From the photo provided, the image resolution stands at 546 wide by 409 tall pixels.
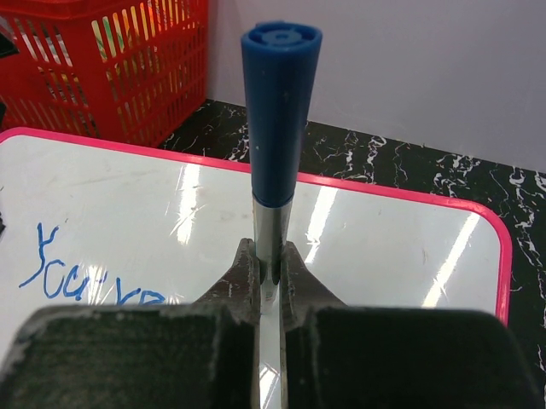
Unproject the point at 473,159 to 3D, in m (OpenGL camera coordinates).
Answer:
(0.324, 0.080, -0.546)

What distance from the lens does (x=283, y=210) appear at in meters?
0.086

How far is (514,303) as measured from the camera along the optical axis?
35.3 cm

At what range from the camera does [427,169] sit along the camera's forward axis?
524mm

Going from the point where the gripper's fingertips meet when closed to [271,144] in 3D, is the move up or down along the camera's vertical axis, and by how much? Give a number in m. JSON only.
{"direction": "up", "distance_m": 0.032}

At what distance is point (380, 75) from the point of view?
0.526 metres

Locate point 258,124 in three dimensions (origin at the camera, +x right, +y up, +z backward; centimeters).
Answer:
(-0.3, 1.5, -6.1)

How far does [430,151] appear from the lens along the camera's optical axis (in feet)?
1.839

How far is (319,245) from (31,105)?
16.80 inches

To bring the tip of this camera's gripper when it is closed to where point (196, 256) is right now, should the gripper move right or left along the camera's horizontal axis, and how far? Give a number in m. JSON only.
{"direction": "left", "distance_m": 0.049}

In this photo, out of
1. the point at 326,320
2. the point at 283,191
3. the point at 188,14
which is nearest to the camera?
the point at 326,320

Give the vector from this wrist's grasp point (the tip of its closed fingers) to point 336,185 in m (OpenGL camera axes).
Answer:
(0.040, 0.034, -0.061)

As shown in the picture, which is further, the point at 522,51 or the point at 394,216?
the point at 522,51

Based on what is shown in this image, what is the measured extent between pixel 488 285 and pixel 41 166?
30.0 cm

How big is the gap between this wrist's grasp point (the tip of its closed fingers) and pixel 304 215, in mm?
65

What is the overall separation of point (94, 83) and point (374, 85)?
0.404 m

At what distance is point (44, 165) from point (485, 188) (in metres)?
0.543

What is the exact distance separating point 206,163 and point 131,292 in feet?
0.317

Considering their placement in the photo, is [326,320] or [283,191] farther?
[283,191]

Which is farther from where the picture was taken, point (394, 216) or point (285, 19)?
point (285, 19)

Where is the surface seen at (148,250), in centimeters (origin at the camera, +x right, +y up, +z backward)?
(-8.4, -2.8, -21.7)

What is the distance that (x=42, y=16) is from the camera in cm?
30.1

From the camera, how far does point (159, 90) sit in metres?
0.484

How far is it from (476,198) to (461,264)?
1.143ft

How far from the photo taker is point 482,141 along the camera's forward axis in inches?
20.94

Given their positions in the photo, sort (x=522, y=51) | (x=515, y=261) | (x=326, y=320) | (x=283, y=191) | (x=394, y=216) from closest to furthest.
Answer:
(x=326, y=320) < (x=283, y=191) < (x=394, y=216) < (x=515, y=261) < (x=522, y=51)

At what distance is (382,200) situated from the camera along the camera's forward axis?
0.203m
